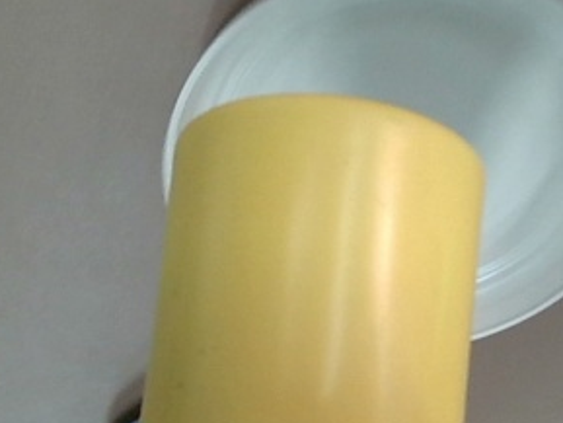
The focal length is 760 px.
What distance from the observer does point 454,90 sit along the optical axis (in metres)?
0.304

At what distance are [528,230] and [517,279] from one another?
2.8cm

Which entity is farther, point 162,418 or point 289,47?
point 289,47

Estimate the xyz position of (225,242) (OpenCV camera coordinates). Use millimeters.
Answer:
(-9, 5, 120)

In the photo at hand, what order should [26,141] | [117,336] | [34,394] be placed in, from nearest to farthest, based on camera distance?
[26,141], [117,336], [34,394]

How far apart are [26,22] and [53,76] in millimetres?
24

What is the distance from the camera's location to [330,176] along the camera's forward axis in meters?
0.118

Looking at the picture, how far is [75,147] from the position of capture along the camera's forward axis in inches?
13.37

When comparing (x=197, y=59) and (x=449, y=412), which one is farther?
(x=197, y=59)

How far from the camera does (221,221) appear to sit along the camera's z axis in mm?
122

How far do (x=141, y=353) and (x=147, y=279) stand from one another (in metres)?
0.058

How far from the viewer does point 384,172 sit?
0.119 metres

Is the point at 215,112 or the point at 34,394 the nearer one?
the point at 215,112

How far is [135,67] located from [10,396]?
237 millimetres

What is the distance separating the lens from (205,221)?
124 millimetres

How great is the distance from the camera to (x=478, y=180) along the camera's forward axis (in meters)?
0.133

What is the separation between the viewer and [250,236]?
0.390 feet

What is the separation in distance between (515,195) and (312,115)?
0.771 ft

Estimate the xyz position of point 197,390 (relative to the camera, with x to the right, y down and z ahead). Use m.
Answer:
(-0.013, 0.027, 0.115)

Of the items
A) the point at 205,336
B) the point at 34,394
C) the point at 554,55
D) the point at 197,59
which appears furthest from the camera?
the point at 34,394

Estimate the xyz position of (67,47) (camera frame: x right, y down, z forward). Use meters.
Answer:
(-0.084, -0.064, 0.310)

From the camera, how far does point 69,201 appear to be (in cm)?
35.8

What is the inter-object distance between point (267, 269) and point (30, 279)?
30.2cm
